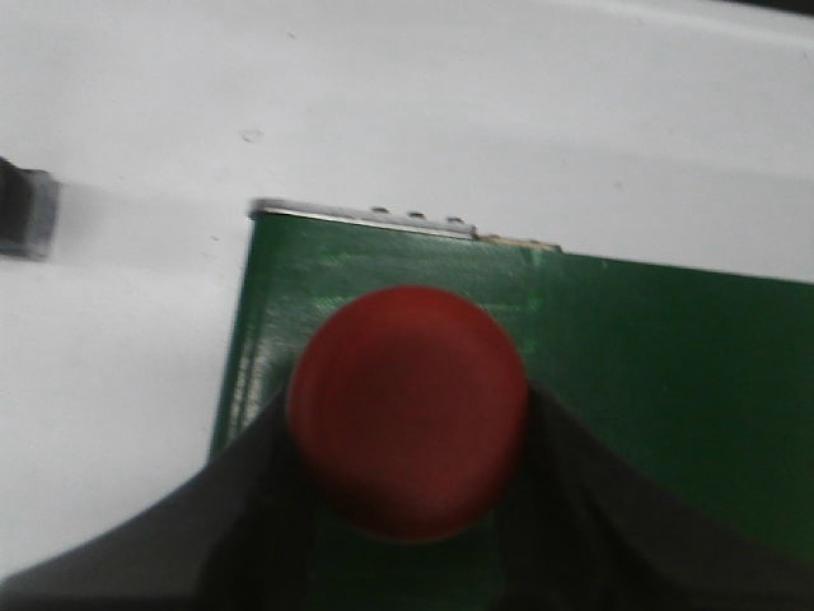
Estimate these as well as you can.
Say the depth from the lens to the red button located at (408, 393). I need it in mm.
95 mm
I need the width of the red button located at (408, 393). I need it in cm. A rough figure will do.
4 cm
